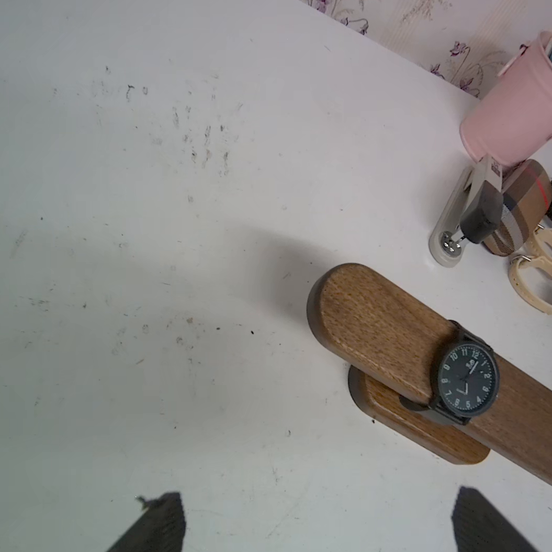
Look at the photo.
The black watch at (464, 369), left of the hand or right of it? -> Right, that's it.
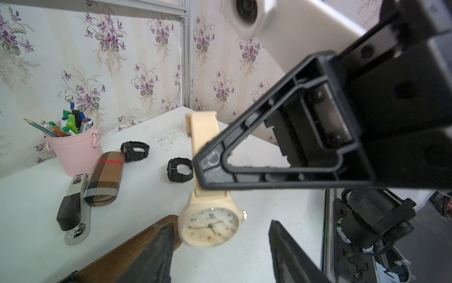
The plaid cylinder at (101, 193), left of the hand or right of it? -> Left, that's it.
